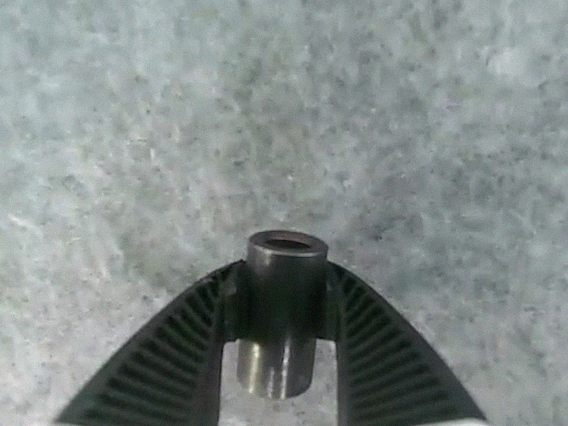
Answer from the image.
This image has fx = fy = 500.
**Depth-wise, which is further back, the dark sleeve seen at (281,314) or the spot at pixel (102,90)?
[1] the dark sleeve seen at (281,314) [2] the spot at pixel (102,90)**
[2]

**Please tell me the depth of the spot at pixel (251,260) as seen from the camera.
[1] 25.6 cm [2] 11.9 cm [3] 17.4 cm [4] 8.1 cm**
[2]

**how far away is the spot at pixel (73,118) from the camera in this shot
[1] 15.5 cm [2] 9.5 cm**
[1]

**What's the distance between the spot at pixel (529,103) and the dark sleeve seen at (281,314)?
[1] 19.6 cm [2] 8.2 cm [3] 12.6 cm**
[2]

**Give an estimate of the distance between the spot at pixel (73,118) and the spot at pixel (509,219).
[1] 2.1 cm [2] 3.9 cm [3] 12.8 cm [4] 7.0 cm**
[3]

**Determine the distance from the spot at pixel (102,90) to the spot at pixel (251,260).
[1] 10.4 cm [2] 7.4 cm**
[2]

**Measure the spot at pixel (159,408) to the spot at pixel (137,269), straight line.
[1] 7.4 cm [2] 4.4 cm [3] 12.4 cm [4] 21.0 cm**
[1]

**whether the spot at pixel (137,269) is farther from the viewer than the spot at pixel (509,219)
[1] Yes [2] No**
[1]

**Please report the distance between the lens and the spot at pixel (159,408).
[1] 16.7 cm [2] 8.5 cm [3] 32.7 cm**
[2]

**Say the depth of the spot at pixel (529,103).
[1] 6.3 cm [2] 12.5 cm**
[2]

